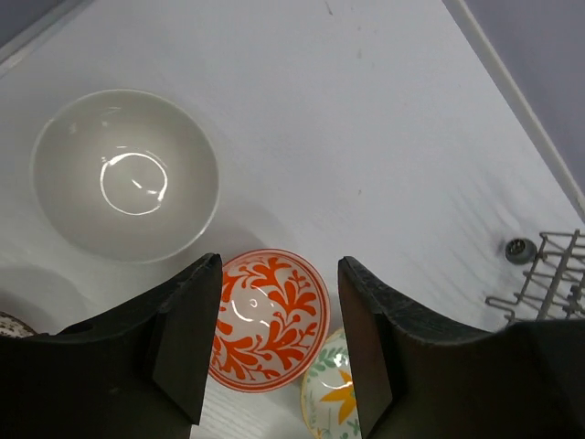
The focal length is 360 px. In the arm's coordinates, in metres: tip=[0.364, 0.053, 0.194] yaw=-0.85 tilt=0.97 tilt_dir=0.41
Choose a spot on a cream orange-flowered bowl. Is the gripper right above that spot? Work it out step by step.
Cream orange-flowered bowl: at (272, 319)
Where the gripper would land: (204, 245)
Gap right in the image ≈ 0.058 m
Gap up in the image ≈ -0.067 m
Image right, in the arm's axes = (cos(yaw), sin(yaw)) = (cos(-0.85), sin(-0.85)) = (0.660, -0.751)
Image up, in the arm's axes = (-sin(yaw), cos(yaw)) = (0.751, 0.660)
Move = gap right · image right + gap up · image up = 0.058 · (0.660, -0.751) + (-0.067) · (0.751, 0.660) = (-0.012, -0.088) m
Goal = tip + move = (0.364, 0.053) + (-0.012, -0.088) = (0.352, -0.035) m
Distance to move = √((-0.012)² + (-0.088)²) = 0.089 m
Lined up (within 0.02 m)? 0.089 ≥ 0.02, so no
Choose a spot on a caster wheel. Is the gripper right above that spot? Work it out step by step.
Caster wheel: at (521, 249)
Where the gripper would land: (204, 245)
Gap right in the image ≈ 0.375 m
Gap up in the image ≈ -0.013 m
Image right, in the arm's axes = (cos(yaw), sin(yaw)) = (cos(-0.85), sin(-0.85)) = (0.660, -0.751)
Image up, in the arm's axes = (-sin(yaw), cos(yaw)) = (0.751, 0.660)
Move = gap right · image right + gap up · image up = 0.375 · (0.660, -0.751) + (-0.013) · (0.751, 0.660) = (0.238, -0.290) m
Goal = tip + move = (0.364, 0.053) + (0.238, -0.290) = (0.602, -0.237) m
Distance to move = √(0.238² + (-0.290)²) = 0.375 m
Lined up (within 0.02 m)? 0.375 ≥ 0.02, so no
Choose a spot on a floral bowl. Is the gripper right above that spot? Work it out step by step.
Floral bowl: at (327, 395)
Where the gripper would land: (204, 245)
Gap right in the image ≈ 0.120 m
Gap up in the image ≈ -0.154 m
Image right, in the arm's axes = (cos(yaw), sin(yaw)) = (cos(-0.85), sin(-0.85)) = (0.660, -0.751)
Image up, in the arm's axes = (-sin(yaw), cos(yaw)) = (0.751, 0.660)
Move = gap right · image right + gap up · image up = 0.120 · (0.660, -0.751) + (-0.154) · (0.751, 0.660) = (-0.036, -0.192) m
Goal = tip + move = (0.364, 0.053) + (-0.036, -0.192) = (0.328, -0.139) m
Distance to move = √((-0.036)² + (-0.192)²) = 0.195 m
Lined up (within 0.02 m)? 0.195 ≥ 0.02, so no
